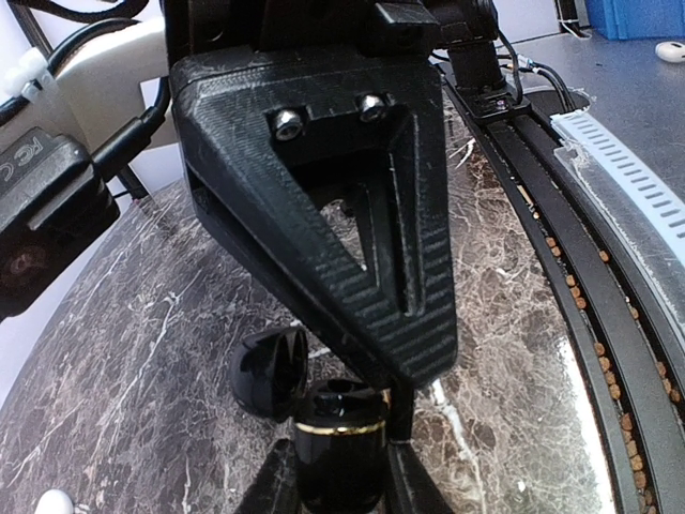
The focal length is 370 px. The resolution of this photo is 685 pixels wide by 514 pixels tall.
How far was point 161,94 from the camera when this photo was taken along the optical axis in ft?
0.288

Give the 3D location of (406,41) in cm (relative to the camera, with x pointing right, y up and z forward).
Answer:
(1.8, 5.3, 7.8)

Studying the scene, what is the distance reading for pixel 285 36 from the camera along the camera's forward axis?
0.071 m

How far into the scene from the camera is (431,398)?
0.179m

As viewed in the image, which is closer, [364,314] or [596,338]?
[364,314]

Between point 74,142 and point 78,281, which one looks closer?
point 74,142

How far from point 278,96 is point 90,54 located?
0.172 feet

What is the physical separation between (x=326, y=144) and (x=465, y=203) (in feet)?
0.737

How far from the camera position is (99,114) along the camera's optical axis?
8.0 centimetres

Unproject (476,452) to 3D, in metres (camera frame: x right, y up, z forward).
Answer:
(0.068, -0.091, 0.148)

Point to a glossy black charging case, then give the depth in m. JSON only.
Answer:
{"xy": [339, 466], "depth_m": 0.069}

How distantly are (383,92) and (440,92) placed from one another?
1.7 cm

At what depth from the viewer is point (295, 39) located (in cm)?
7.3

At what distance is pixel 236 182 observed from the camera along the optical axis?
7.0cm

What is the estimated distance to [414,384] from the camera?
0.075m

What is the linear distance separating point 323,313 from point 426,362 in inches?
1.05

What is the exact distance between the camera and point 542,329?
178 millimetres
